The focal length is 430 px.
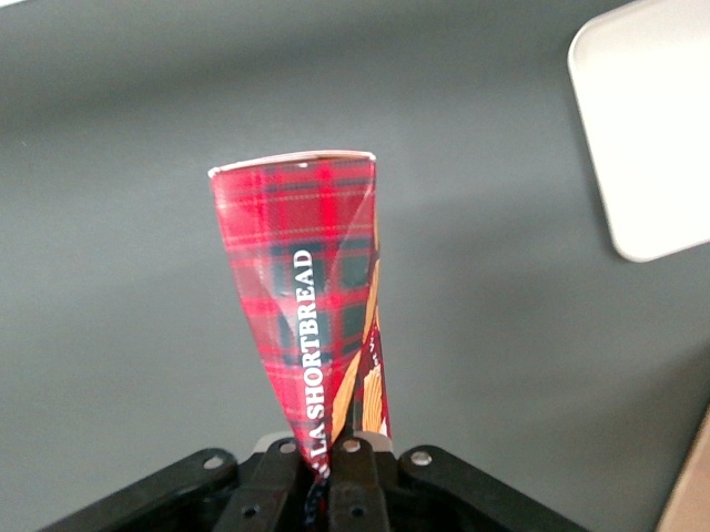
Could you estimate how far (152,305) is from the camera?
0.532 m

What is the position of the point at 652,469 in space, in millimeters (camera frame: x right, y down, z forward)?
(379, 255, 551)

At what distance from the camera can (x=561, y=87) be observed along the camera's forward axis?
46.0 cm

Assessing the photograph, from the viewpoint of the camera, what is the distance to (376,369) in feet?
0.525

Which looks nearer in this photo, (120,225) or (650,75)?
(650,75)

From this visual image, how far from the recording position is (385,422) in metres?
0.175

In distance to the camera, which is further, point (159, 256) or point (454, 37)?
point (159, 256)

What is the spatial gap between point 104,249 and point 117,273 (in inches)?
1.23

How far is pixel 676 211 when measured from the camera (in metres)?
0.481

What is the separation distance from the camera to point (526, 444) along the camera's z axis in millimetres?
551

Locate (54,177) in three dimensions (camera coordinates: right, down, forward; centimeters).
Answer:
(-35.8, -11.1, 50.4)

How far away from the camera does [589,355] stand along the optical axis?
52.2cm

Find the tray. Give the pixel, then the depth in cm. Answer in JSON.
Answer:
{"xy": [649, 133], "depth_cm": 46.5}

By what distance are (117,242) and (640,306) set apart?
2.070 ft

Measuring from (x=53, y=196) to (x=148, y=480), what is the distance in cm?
53.1

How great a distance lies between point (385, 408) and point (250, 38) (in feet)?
1.451

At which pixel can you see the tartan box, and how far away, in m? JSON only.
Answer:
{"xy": [305, 288], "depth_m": 0.103}

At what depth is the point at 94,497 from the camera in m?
0.593
